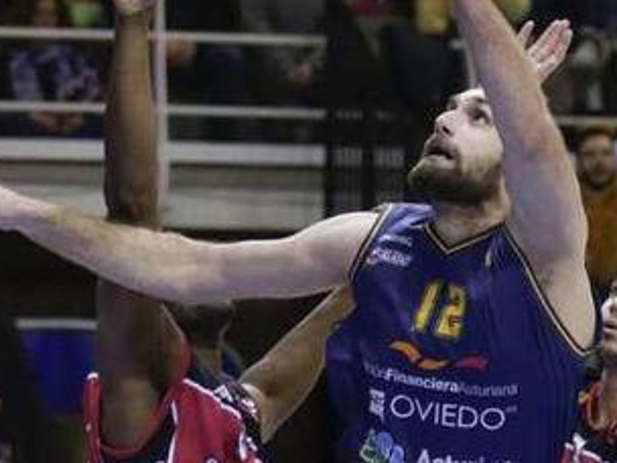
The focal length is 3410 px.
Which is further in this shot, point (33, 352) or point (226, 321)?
point (33, 352)

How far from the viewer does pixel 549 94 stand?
17180 mm

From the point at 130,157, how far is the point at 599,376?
1.80 meters

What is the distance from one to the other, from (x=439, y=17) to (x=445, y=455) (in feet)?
30.4

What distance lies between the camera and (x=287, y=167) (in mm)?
17370

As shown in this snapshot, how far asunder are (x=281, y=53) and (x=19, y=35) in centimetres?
143

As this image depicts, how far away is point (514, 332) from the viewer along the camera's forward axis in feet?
27.4

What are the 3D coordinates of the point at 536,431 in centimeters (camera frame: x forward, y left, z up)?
(839, -56, -49)

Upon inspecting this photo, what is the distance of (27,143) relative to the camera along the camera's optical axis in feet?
55.6

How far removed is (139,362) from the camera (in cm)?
838

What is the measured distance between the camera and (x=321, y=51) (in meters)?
17.3

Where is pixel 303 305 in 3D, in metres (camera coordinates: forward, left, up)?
(13.58, 0.02, -0.29)

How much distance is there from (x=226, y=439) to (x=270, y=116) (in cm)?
904

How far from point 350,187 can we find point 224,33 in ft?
4.16

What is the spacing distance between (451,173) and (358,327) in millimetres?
463

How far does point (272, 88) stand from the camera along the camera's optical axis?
57.4 ft

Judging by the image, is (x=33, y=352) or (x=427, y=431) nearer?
(x=427, y=431)

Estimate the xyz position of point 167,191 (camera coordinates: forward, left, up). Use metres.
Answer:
(17.14, 0.71, 0.20)

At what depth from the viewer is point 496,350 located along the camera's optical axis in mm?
8337

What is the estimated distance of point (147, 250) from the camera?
813 cm

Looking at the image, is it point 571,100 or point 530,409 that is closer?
point 530,409
